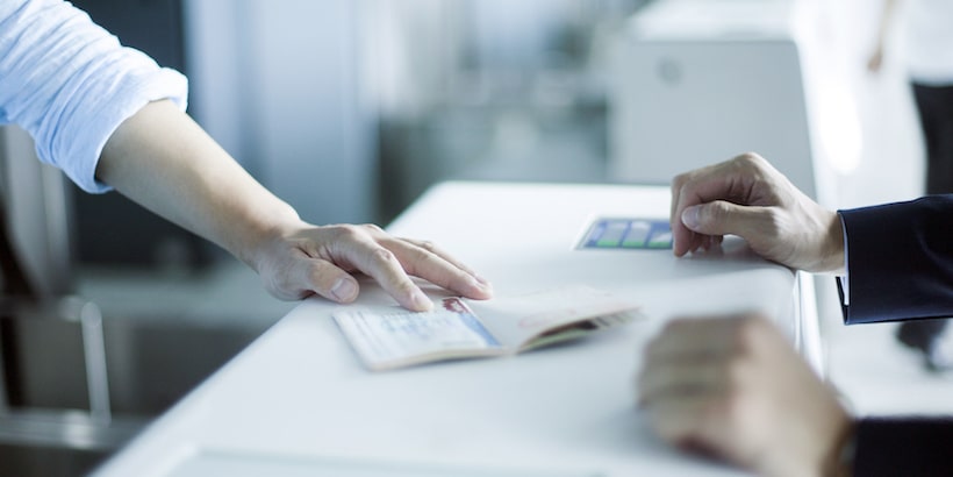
### What's nearer the camera in this picture, the point at (x=124, y=98) or the point at (x=255, y=384)? Reply in plain English.
That's the point at (x=255, y=384).

### Camera distance of the open passport? Reply in plain English.
About 36.2 inches.

### Along the viewing direction, how far away is the point at (x=12, y=47)? Reply in plain English.
Maybe 42.5 inches.

### Work out how far the point at (x=93, y=76) is from the camera's viewpoint. Reply in plain English.
About 42.4 inches from the camera.

